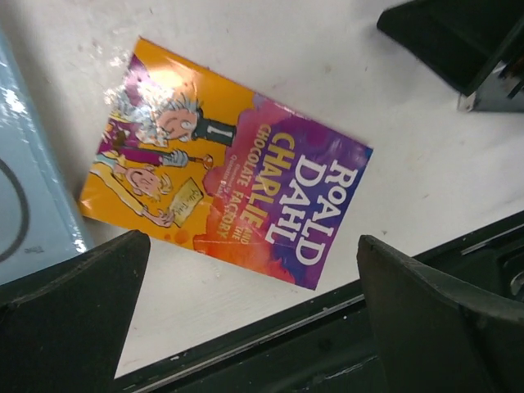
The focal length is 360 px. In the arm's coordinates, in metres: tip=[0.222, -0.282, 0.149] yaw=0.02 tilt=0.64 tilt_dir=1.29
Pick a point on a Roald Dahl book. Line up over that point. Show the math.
Roald Dahl book: pixel (223, 173)
Where the gripper would land: (221, 178)
Gap right in the picture ≈ 0.002 m
Gap up in the picture ≈ 0.004 m
Picture right, in the arm's axes = (cos(yaw), sin(yaw)) = (cos(0.02), sin(0.02)) = (1.000, 0.020)
Picture up, in the arm's axes = (-sin(yaw), cos(yaw)) = (-0.020, 1.000)
Move = gap right · picture right + gap up · picture up = 0.002 · (1.000, 0.020) + 0.004 · (-0.020, 1.000) = (0.002, 0.004) m
Goal = tip + move = (0.222, -0.282) + (0.002, 0.004) = (0.224, -0.278) m
Length of the move = √(0.002² + 0.004²) = 0.004 m
Lined up before moving (within 0.02 m)? 0.004 < 0.02, so yes
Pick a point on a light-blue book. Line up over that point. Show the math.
Light-blue book: pixel (1, 228)
Where the gripper would land: (221, 178)
Gap right in the picture ≈ -0.148 m
Gap up in the picture ≈ -0.024 m
Picture right, in the arm's axes = (cos(yaw), sin(yaw)) = (cos(0.02), sin(0.02)) = (1.000, 0.020)
Picture up, in the arm's axes = (-sin(yaw), cos(yaw)) = (-0.020, 1.000)
Move = gap right · picture right + gap up · picture up = -0.148 · (1.000, 0.020) + (-0.024) · (-0.020, 1.000) = (-0.148, -0.027) m
Goal = tip + move = (0.222, -0.282) + (-0.148, -0.027) = (0.074, -0.309) m
Length of the move = √((-0.148)² + (-0.027)²) = 0.150 m
Lined up before moving (within 0.02 m)? 0.150 ≥ 0.02, so no
